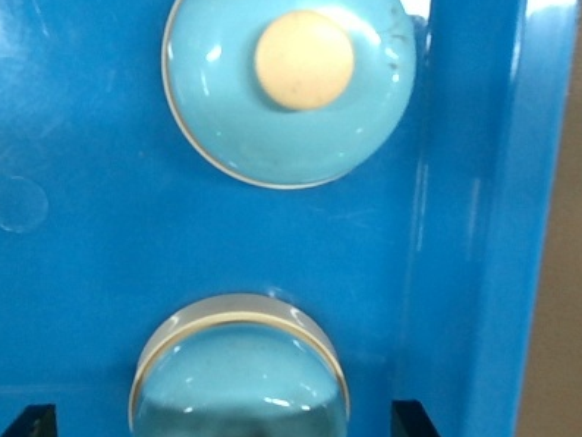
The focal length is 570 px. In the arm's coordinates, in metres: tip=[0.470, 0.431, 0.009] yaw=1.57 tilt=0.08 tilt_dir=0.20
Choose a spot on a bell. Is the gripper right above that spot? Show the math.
Bell: pixel (292, 57)
Where the gripper would land: (224, 412)
Gap right in the image ≈ 0.018 m
Gap up in the image ≈ 0.097 m
Image right, in the arm's axes = (cos(yaw), sin(yaw)) = (cos(1.57), sin(1.57)) = (0.001, 1.000)
Image up, in the arm's axes = (-sin(yaw), cos(yaw)) = (-1.000, 0.001)
Move = gap right · image right + gap up · image up = 0.018 · (0.001, 1.000) + 0.097 · (-1.000, 0.001) = (-0.097, 0.018) m
Goal = tip + move = (0.470, 0.431) + (-0.097, 0.018) = (0.373, 0.449) m
Distance to move = √((-0.097)² + 0.018²) = 0.099 m
Lined up (within 0.02 m)? 0.099 ≥ 0.02, so no
